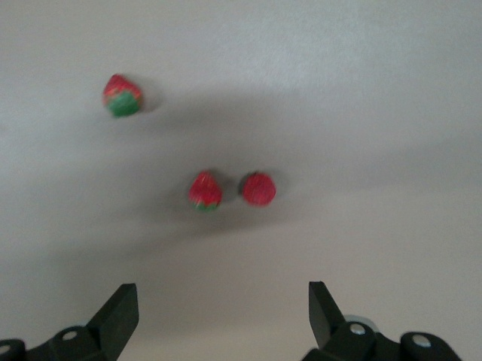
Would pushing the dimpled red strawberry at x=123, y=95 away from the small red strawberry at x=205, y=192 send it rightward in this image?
no
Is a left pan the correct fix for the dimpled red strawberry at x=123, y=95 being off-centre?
yes
